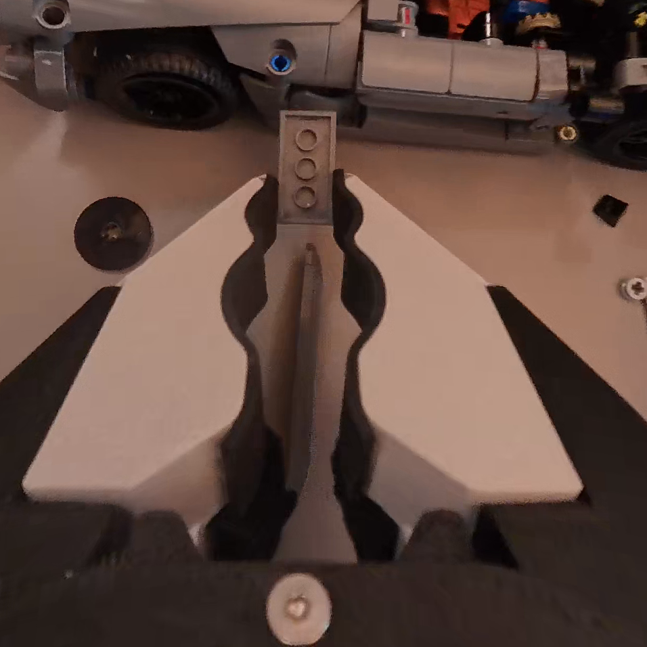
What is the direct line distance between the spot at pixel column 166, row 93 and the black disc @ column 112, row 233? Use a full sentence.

The 3D distance between the spot at pixel column 166, row 93 and the black disc @ column 112, row 233 comes to 5 centimeters.

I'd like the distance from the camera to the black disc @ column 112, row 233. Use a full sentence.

The camera sees the black disc @ column 112, row 233 at a depth of 17 centimeters.

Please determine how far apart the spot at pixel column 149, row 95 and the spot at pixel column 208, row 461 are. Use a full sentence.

A string stretched from the spot at pixel column 149, row 95 to the spot at pixel column 208, row 461 would measure 12 centimeters.

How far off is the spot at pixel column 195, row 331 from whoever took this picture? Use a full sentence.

In camera coordinates, the spot at pixel column 195, row 331 has a depth of 9 centimeters.

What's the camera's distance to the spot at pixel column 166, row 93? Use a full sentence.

The depth of the spot at pixel column 166, row 93 is 15 centimeters.

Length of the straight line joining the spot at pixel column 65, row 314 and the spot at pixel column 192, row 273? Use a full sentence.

A string stretched from the spot at pixel column 65, row 314 to the spot at pixel column 192, row 273 would measure 10 centimeters.

